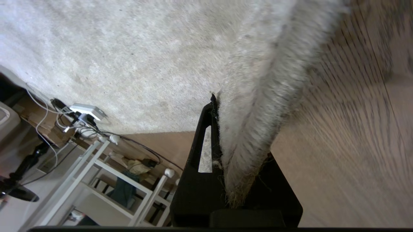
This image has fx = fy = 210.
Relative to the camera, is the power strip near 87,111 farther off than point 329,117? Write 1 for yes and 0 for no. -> 1
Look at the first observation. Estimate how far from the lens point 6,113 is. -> The distance between the lens and point 6,113 is 118.8cm.
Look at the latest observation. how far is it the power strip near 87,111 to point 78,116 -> Point 78,116 lies at a distance from the power strip near 87,111 of about 6.7cm.
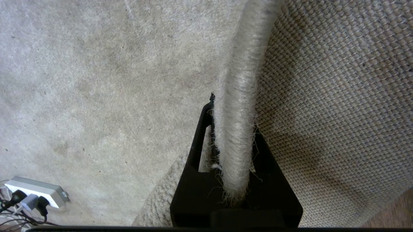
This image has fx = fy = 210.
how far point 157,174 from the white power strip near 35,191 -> The white power strip near 35,191 lies at a distance from point 157,174 of about 38.6cm.
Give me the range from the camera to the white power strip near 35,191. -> The estimated depth of the white power strip near 35,191 from the camera is 52.4cm.
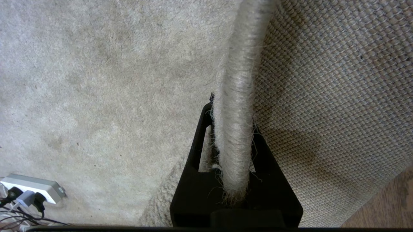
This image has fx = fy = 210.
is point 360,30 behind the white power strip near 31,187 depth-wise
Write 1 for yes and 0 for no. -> 0
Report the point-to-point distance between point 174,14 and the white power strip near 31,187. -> Taking depth into account, point 174,14 and the white power strip near 31,187 are 58.2cm apart.
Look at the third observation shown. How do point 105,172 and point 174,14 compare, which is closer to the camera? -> Of the two, point 105,172 and point 174,14, the one nearest the camera is point 174,14.
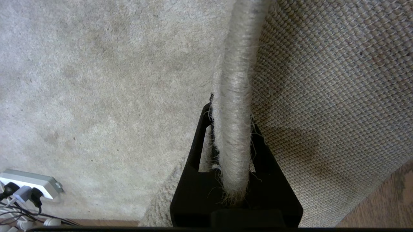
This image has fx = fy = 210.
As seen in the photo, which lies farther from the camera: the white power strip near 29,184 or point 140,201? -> Between the white power strip near 29,184 and point 140,201, the more distant from the lens is the white power strip near 29,184.
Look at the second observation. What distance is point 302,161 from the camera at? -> The photo places point 302,161 at a depth of 26.3cm.
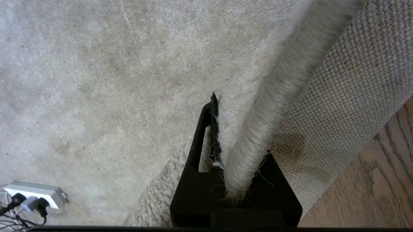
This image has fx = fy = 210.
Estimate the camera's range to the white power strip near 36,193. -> In this image, the depth of the white power strip near 36,193 is roughly 52.1cm.
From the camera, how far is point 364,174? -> The depth of point 364,174 is 31.3cm.
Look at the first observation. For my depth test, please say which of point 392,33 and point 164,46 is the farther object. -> Comparing point 392,33 with point 164,46, the object at greater depth is point 164,46.
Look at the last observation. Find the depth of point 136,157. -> The distance between the lens and point 136,157 is 38.8cm.
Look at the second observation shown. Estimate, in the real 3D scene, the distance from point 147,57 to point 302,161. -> The 3D distance between point 147,57 and point 302,161 comes to 23.5cm.
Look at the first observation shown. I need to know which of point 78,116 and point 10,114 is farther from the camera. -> Seen from the camera, of point 78,116 and point 10,114 the further one is point 10,114.
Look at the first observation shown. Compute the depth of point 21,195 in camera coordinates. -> From where the picture was taken, point 21,195 is about 131.8cm away.
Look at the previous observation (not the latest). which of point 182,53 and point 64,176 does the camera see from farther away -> Checking point 182,53 against point 64,176, the farther from the camera turns out to be point 64,176.
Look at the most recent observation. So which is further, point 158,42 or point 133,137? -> Of point 158,42 and point 133,137, the more distant from the viewpoint is point 133,137.
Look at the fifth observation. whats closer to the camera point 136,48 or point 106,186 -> Depth-wise, of point 136,48 and point 106,186, the nearer is point 136,48.
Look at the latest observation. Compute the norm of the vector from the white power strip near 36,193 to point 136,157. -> Point 136,157 lies at a distance from the white power strip near 36,193 of about 35.0cm.
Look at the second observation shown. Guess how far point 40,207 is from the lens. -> In camera coordinates, point 40,207 has a depth of 52.3cm.
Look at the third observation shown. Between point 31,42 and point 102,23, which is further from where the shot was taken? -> Of point 102,23 and point 31,42, the one sitting further away is point 31,42.
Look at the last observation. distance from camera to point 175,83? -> Point 175,83 is at a depth of 29.8cm.
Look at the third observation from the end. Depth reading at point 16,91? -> Point 16,91 sits 37.0cm from the camera.
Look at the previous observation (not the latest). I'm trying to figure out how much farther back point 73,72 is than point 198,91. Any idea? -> Relative to the camera, point 73,72 is deeper than point 198,91 by 4.1cm.
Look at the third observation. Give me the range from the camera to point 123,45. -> Relative to the camera, point 123,45 sits at a depth of 26.0cm.
